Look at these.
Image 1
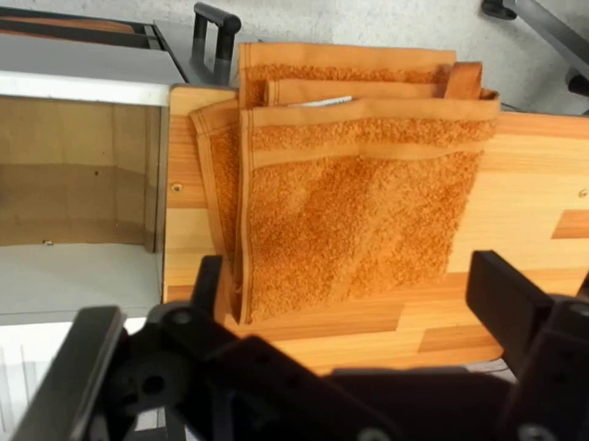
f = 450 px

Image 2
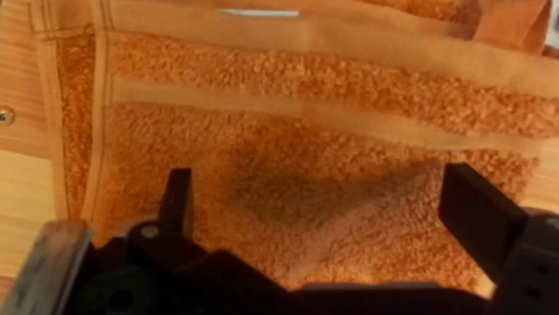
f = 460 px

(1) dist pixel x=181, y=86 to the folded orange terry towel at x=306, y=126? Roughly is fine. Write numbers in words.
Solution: forty-nine millimetres
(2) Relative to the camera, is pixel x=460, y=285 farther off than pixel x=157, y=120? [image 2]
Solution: yes
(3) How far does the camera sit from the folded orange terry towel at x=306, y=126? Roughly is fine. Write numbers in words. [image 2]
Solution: one hundred seventy-four millimetres
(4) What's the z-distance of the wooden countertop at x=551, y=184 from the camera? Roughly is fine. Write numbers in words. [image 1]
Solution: three hundred eighty-four millimetres
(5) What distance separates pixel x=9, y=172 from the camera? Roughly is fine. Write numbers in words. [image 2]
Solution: one hundred eighty-two millimetres
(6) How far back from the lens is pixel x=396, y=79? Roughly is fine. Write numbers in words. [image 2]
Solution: one hundred sixty-nine millimetres
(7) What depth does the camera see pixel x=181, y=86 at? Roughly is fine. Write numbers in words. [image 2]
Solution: one hundred sixty-three millimetres
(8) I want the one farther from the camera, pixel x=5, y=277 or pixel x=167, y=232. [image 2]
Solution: pixel x=5, y=277
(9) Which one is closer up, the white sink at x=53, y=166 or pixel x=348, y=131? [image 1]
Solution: pixel x=348, y=131
